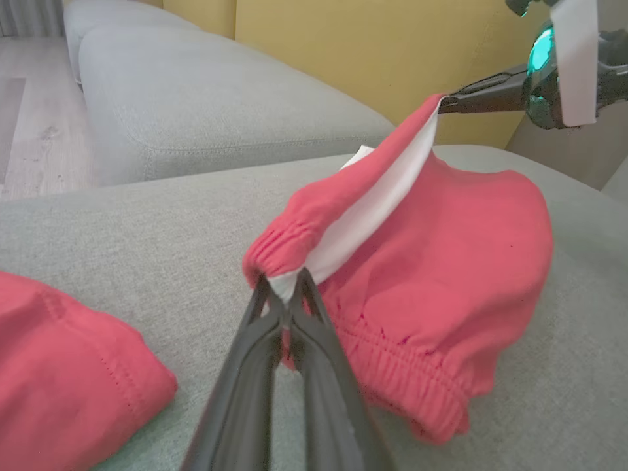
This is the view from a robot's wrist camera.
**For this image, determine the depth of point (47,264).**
In this image, the depth of point (47,264) is roughly 0.172 meters.

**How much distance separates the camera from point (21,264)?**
The camera sees point (21,264) at a depth of 0.168 meters.

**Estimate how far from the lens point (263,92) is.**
Along the camera's viewing axis, point (263,92) is 0.614 meters out.

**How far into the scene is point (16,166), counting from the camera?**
The estimated depth of point (16,166) from the camera is 0.890 meters.

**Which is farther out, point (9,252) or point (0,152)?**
Between point (9,252) and point (0,152), the more distant from the lens is point (0,152).

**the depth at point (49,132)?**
The camera sees point (49,132) at a depth of 1.102 meters.

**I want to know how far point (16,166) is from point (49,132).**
The vector from point (16,166) to point (49,132) has a length of 0.283 meters.

